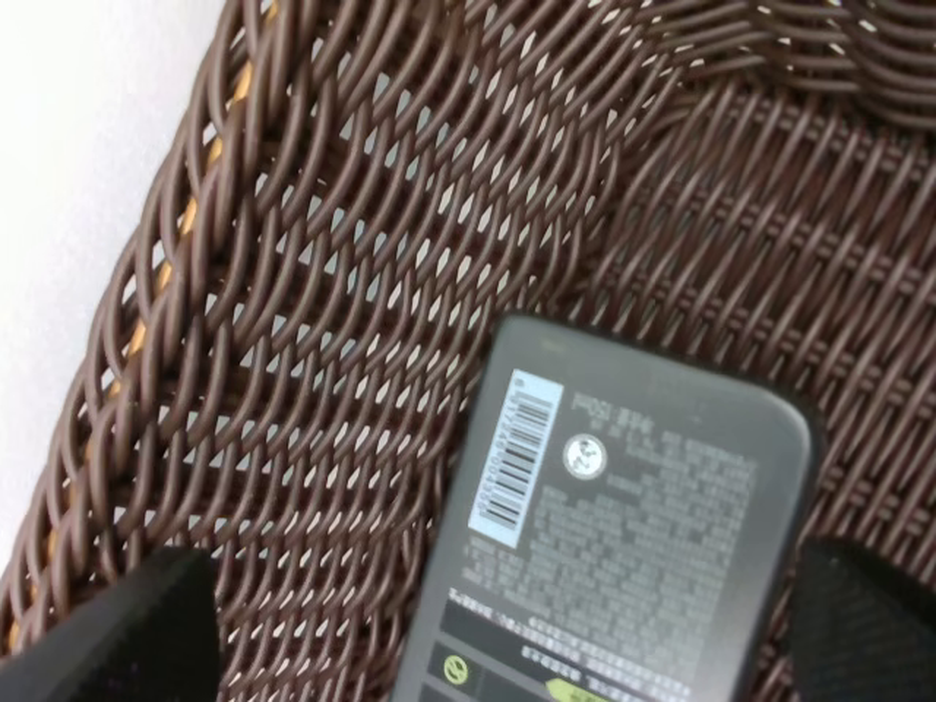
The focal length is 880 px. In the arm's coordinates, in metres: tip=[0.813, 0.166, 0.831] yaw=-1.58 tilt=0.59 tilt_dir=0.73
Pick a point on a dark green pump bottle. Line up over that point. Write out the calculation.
Dark green pump bottle: at (629, 512)
Where the gripper would land: (591, 524)
Offset right in the picture ~ 0.007 m
Offset up in the picture ~ 0.003 m
Picture right, in the arm's axes = (cos(yaw), sin(yaw)) = (cos(-1.58), sin(-1.58)) = (-0.009, -1.000)
Picture up, in the arm's axes = (-sin(yaw), cos(yaw)) = (1.000, -0.009)
Move = offset right * picture right + offset up * picture up = 0.007 * (-0.009, -1.000) + 0.003 * (1.000, -0.009) = (0.003, -0.007) m
New position = tip + move = (0.813, 0.166) + (0.003, -0.007) = (0.816, 0.159) m
Distance to move = sqrt(0.003**2 + (-0.007)**2) = 0.008 m
Lined up already (within 0.02 m)? 0.008 < 0.02, so yes
